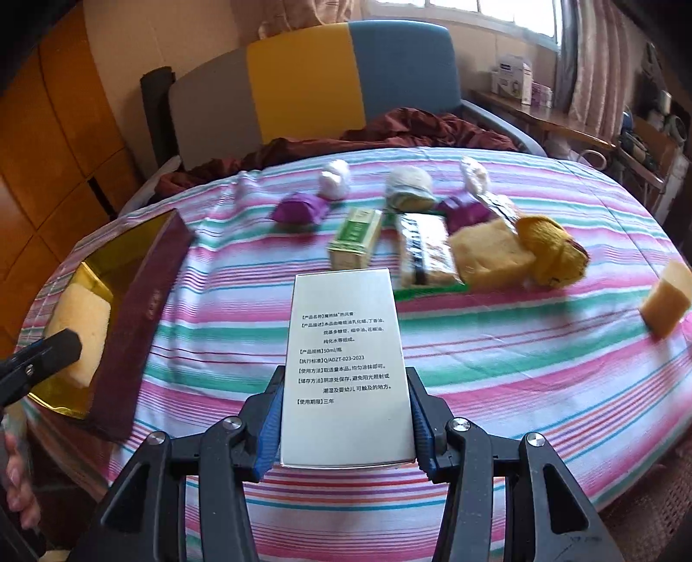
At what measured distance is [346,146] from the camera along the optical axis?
0.44 metres

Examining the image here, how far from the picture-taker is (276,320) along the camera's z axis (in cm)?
21.7

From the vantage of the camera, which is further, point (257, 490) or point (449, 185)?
point (449, 185)

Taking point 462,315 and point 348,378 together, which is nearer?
point 348,378

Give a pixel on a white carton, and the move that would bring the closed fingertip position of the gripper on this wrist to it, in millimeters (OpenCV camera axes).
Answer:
(344,363), offset (-1, -12, -23)

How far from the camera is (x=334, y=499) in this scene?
0.13m

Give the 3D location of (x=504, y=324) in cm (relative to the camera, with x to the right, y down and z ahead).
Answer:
(12.9, 1.7, 18.7)

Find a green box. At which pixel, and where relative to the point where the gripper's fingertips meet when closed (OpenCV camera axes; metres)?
(356, 236), offset (0.009, -0.095, 0.099)

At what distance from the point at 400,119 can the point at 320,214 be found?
44.3 centimetres

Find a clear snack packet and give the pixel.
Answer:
(422, 249)

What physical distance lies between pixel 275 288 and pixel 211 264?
104 mm

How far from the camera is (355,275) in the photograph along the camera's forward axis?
0.14 meters

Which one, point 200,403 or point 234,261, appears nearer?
point 200,403

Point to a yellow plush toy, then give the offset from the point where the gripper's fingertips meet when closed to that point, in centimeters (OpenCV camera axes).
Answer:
(552, 251), offset (17.7, -8.1, 4.6)

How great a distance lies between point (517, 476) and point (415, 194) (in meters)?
0.26

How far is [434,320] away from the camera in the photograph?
0.20 m

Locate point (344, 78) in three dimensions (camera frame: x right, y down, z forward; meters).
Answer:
(-0.002, -0.771, 0.670)

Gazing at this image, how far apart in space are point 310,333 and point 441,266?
0.14 metres

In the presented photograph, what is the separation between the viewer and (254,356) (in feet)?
0.65

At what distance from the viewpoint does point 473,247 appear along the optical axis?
20.7 centimetres

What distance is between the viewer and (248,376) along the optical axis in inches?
7.33
